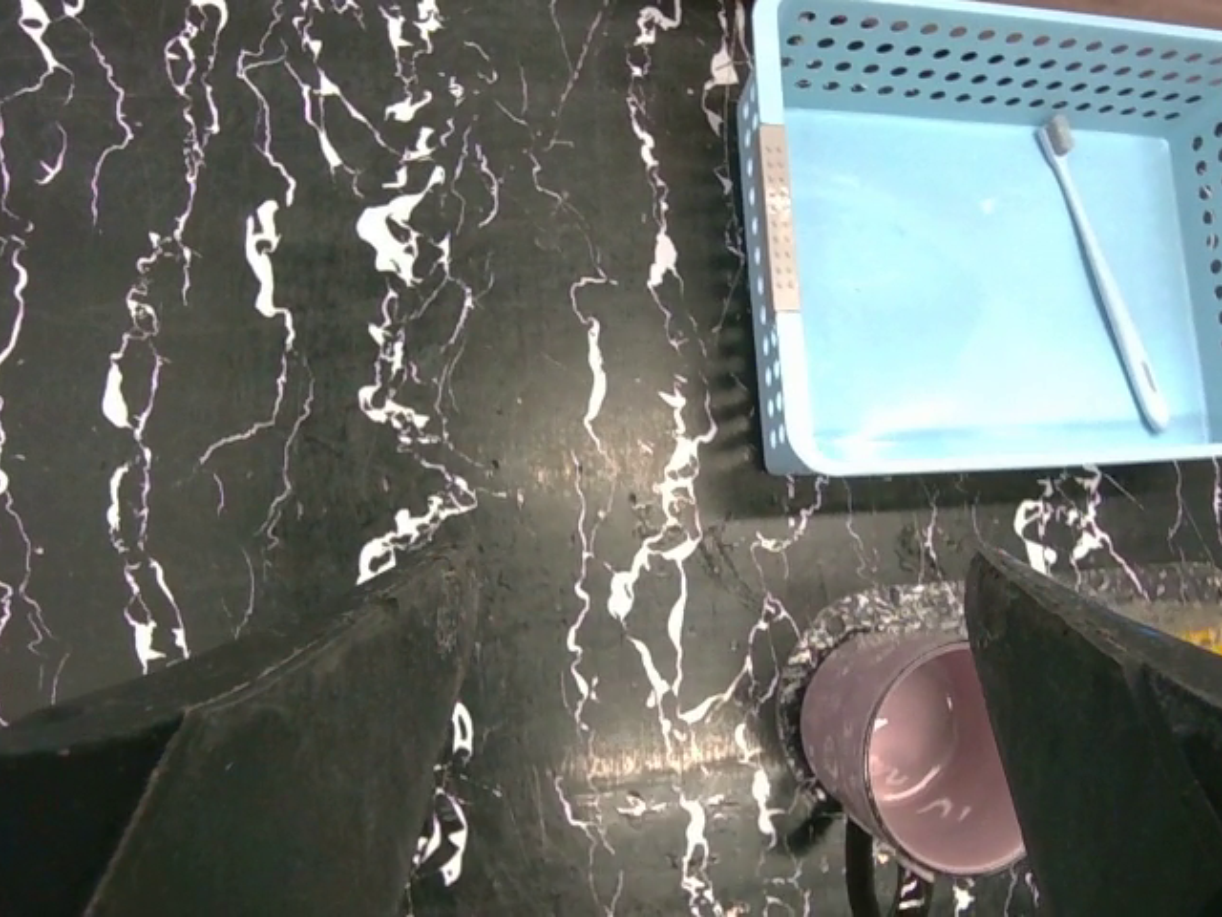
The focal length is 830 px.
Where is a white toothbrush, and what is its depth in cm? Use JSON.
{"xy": [1058, 132], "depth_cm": 45.1}
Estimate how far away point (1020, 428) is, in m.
0.437
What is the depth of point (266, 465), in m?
0.349
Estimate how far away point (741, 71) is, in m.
0.427
